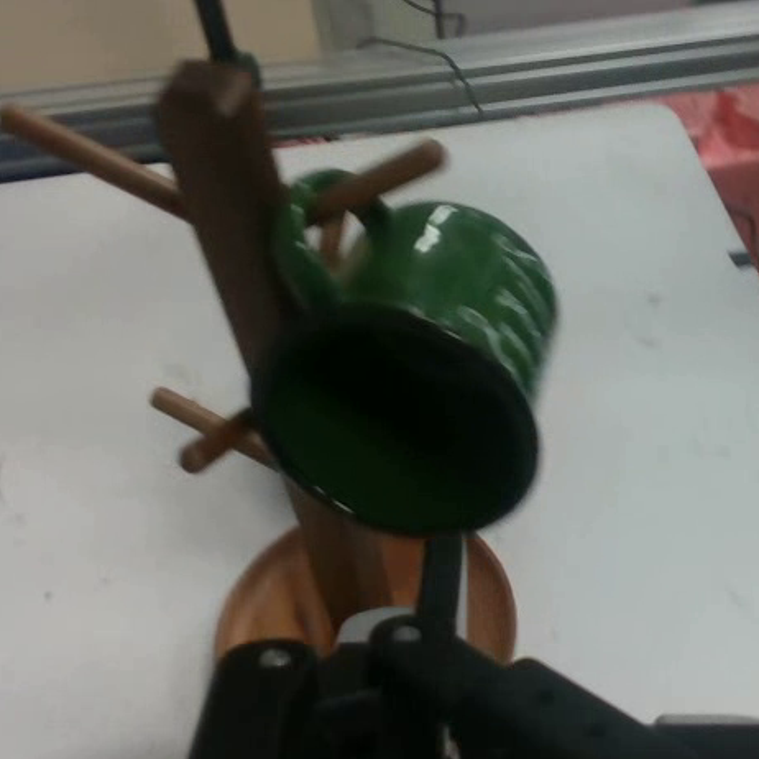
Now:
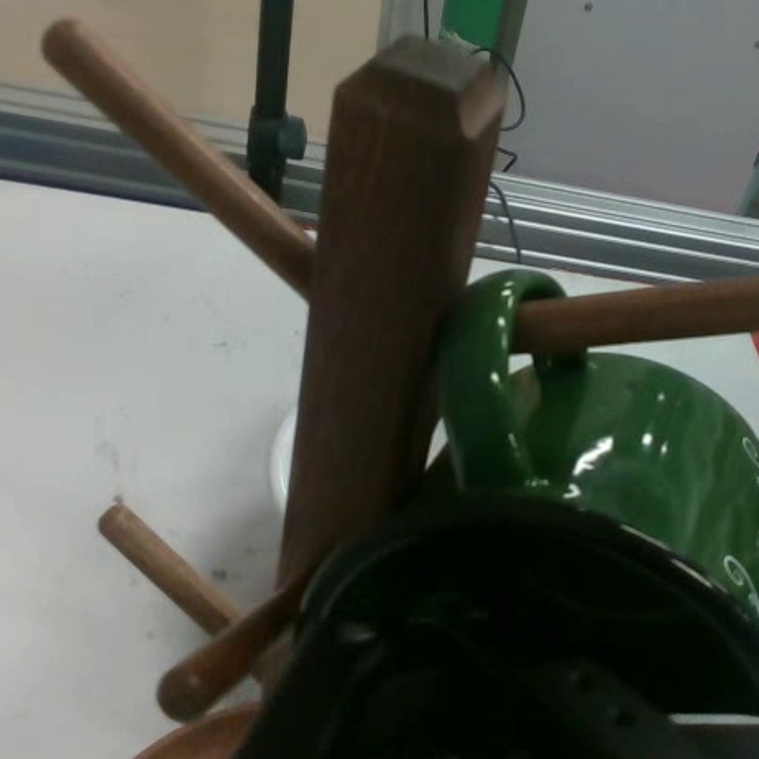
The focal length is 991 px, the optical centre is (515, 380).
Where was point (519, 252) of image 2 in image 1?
[478, 108]
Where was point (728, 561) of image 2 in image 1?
[461, 307]
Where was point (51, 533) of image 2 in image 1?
[150, 436]
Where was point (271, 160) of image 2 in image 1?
hidden
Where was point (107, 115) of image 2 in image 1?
[45, 151]
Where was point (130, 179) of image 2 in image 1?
[134, 145]
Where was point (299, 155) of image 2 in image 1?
[260, 84]
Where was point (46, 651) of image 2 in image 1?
[170, 515]
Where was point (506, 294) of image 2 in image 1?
[298, 190]
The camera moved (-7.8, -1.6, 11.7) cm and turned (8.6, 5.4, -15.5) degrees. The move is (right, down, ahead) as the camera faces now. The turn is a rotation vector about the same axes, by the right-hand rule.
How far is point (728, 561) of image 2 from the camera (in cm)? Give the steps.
In image 1: (461, 307)
Lens distortion: small
With the camera's turn undone = (461, 307) rotated by (-8.6, -5.4, 15.5) degrees = (369, 430)
Disparity in x = 369 − 728 = -359 px
Pixels from centre = 369 − 515 = -146 px
Depth = (focal length × move right − pixels from centre × move ahead) ÷ disparity = (991 × (-7.8) − (-146) × 11.7) ÷ (-359) = (-7729.8 − (-1708.2)) ÷ (-359) = -6021.6 ÷ (-359) = 16.8 cm
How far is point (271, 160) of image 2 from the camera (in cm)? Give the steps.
In image 1: hidden, so can't triangulate
Depth ≈ 75.5 cm
